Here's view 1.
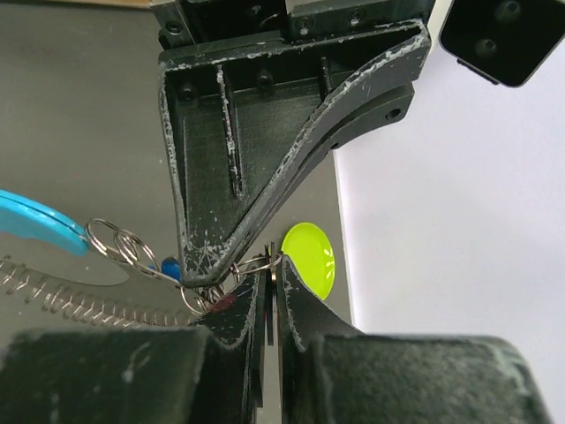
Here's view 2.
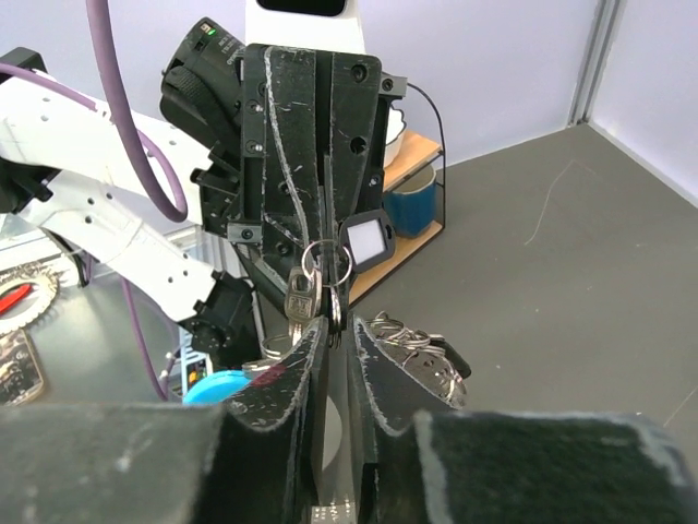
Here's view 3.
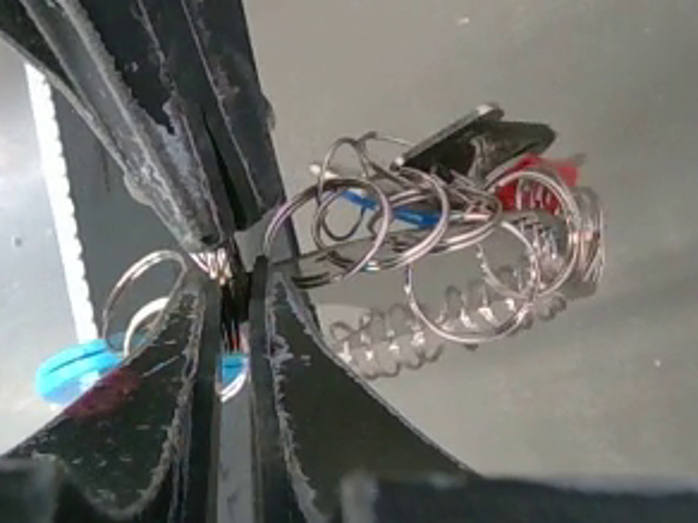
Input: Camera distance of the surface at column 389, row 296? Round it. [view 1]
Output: about 71 cm
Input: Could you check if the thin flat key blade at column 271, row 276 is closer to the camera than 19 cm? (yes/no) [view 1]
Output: yes
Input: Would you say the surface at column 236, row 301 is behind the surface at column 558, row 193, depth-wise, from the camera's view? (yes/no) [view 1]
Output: no
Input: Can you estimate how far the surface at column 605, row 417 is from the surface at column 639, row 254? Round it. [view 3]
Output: about 6 cm
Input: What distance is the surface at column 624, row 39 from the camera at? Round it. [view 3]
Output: about 36 cm
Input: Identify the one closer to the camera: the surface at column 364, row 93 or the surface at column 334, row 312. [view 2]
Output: the surface at column 334, row 312
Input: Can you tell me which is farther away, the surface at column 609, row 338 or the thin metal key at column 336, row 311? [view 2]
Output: the surface at column 609, row 338
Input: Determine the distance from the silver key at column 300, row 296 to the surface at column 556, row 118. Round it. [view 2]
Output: about 93 cm
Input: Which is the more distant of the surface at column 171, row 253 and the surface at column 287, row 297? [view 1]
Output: the surface at column 171, row 253
